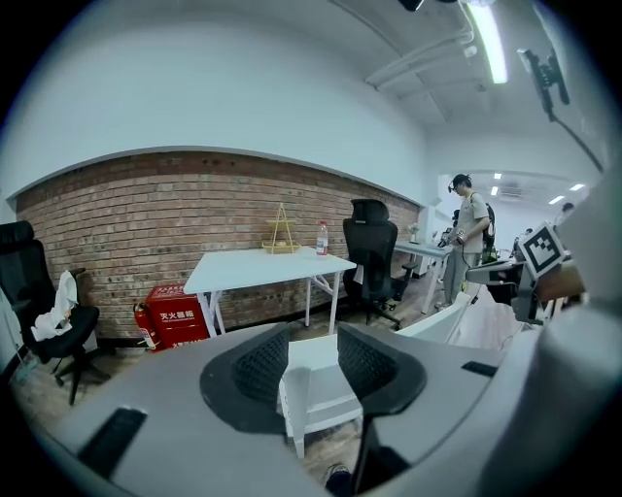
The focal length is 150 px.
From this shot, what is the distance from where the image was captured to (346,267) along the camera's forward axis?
0.760m

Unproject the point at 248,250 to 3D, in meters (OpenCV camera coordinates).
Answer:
(-0.464, 0.000, 0.996)

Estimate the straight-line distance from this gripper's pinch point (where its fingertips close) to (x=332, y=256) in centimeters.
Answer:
84.8

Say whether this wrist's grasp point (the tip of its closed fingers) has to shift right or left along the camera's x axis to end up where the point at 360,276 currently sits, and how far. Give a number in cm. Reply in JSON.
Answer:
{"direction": "right", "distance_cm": 37.4}

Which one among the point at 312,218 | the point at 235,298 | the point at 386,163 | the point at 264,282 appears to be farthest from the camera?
the point at 386,163

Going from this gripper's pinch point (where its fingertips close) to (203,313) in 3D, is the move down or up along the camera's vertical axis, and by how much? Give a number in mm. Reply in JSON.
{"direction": "down", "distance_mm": 218}

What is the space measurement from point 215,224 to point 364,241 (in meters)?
1.092

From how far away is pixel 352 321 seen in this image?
1.383 metres

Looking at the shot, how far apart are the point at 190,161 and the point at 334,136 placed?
1.133m

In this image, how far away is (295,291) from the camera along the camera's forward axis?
1.334 metres

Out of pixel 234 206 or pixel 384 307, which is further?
pixel 384 307

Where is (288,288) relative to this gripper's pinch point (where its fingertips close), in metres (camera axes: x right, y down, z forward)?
(-0.237, 0.288, 1.179)

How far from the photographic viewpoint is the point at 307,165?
1.086 metres

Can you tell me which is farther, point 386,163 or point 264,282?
point 386,163

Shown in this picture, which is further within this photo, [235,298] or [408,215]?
[408,215]

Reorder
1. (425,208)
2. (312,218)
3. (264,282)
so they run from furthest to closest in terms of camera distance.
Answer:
1. (425,208)
2. (312,218)
3. (264,282)

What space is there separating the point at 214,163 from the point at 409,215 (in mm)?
2718

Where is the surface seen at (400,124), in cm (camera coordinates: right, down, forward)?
(126.2, -183.5, 155.6)

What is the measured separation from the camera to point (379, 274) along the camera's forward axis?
1.093 meters

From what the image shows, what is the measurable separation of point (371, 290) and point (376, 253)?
311mm

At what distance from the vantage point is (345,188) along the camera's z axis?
55.46 inches

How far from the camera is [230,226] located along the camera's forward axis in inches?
37.46

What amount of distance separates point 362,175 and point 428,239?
2092mm

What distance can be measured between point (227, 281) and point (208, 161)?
0.861 m

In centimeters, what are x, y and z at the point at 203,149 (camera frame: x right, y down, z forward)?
(-68.5, -63.6, 68.0)

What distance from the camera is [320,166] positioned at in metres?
1.105

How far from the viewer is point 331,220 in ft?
4.584
